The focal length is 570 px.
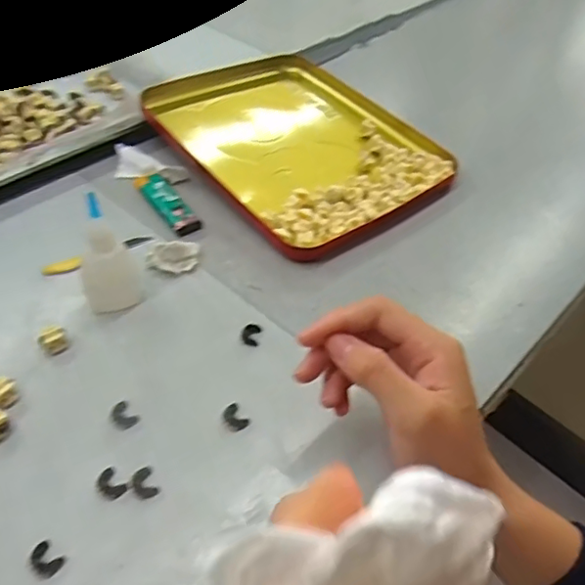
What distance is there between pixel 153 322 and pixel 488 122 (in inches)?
80.52

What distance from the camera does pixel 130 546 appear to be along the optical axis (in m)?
0.28

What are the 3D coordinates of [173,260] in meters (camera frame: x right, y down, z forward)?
(-0.087, -0.023, 0.421)

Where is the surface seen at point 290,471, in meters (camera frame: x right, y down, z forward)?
(-0.001, 0.099, 0.319)

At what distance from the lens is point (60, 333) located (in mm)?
369

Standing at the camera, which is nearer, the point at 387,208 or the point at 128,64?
the point at 387,208

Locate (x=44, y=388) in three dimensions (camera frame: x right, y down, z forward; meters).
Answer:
(-0.151, 0.058, 0.349)

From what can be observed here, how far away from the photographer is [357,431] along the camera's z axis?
326mm

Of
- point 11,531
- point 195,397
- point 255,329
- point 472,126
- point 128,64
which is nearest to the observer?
point 11,531

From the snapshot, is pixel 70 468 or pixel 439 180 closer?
pixel 70 468

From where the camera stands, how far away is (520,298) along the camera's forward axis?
1.353ft

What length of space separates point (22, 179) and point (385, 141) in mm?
319

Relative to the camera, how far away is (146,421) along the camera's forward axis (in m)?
0.34

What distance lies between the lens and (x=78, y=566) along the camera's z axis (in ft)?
0.91

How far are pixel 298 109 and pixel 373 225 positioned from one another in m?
0.19

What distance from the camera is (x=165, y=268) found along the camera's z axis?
1.371 ft

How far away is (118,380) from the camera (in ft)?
1.17

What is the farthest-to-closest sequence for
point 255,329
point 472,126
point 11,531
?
1. point 472,126
2. point 255,329
3. point 11,531

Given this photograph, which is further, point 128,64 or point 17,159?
point 128,64

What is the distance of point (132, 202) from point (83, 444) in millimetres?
225

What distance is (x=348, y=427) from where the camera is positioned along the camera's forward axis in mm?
330

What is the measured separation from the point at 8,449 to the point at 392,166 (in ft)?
1.22

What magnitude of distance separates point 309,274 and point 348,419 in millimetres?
131
